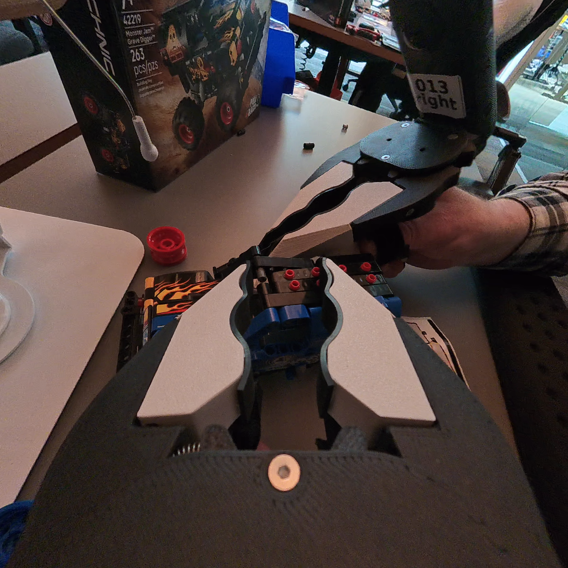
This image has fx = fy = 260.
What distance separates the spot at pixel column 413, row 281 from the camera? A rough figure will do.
approximately 29 cm

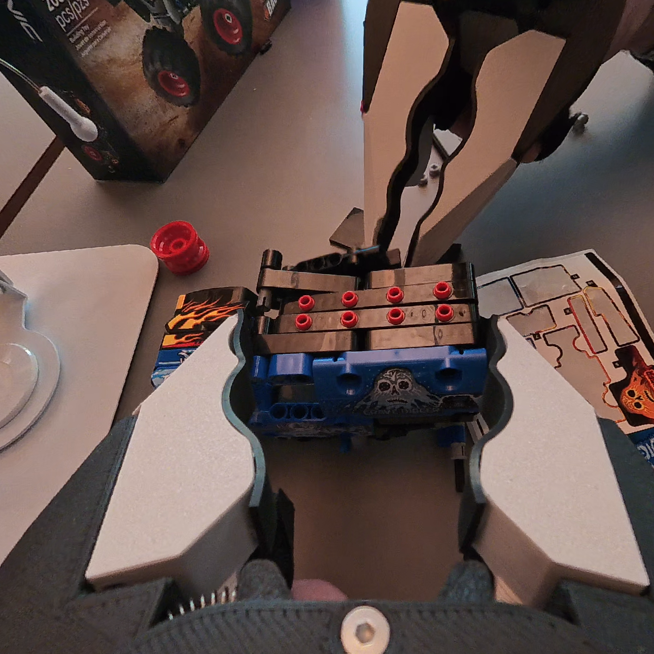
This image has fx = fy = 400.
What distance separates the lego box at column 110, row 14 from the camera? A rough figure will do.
approximately 29 cm

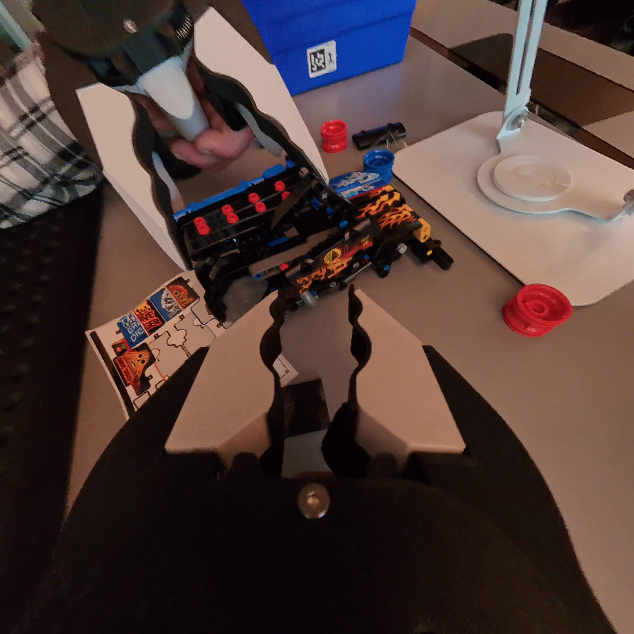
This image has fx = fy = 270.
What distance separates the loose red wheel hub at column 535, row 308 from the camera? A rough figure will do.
approximately 18 cm

